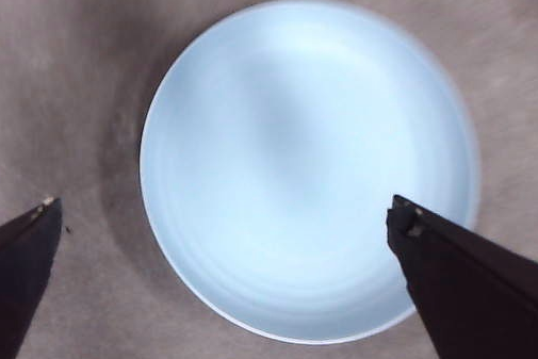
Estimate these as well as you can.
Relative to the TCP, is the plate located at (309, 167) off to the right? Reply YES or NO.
YES

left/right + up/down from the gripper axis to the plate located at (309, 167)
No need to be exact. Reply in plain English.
Aligning the claw with the plate located at (309, 167) in the gripper's frame takes 5 centimetres right and 7 centimetres down.

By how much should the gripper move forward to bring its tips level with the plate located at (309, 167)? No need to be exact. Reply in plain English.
In the pointing direction, the distance still to close between the jaws and the plate located at (309, 167) is 17 centimetres.

